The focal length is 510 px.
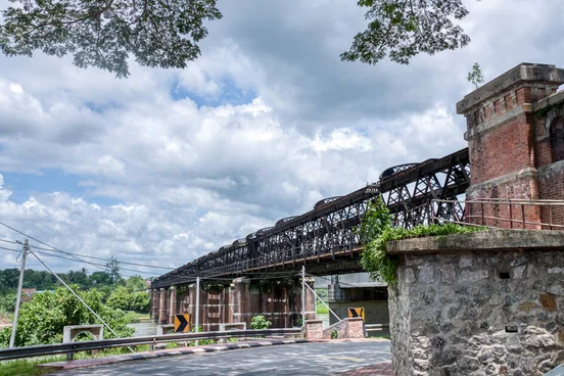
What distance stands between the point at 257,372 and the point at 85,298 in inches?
764

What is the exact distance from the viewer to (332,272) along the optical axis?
125 ft

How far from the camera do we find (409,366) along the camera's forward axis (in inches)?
253

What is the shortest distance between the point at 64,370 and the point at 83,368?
0.51 metres

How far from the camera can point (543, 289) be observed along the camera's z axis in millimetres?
6158

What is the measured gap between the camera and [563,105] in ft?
40.9

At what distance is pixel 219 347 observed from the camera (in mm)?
19154

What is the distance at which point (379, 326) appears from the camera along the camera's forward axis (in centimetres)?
3199

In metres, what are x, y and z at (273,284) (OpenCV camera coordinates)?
(-0.78, 8.70, 45.62)

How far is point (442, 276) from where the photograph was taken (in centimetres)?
639

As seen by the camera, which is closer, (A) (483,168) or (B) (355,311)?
(A) (483,168)

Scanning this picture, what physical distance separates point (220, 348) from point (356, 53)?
42.1ft

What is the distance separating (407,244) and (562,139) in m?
8.59

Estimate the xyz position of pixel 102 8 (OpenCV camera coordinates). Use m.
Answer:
(-3.47, -3.47, 9.84)

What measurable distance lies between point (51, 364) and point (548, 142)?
14.4 meters

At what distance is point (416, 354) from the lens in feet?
20.6

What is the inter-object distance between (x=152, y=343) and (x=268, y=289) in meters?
27.8

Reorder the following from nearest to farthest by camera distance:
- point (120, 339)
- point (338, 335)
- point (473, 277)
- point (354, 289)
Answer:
point (473, 277) → point (120, 339) → point (338, 335) → point (354, 289)

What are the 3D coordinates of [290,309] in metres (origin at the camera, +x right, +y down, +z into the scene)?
(0.81, 11.29, 47.19)

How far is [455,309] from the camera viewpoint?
20.7 feet

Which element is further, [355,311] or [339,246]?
[339,246]

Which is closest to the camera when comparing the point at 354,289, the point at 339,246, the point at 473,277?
the point at 473,277

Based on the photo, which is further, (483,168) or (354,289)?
(354,289)
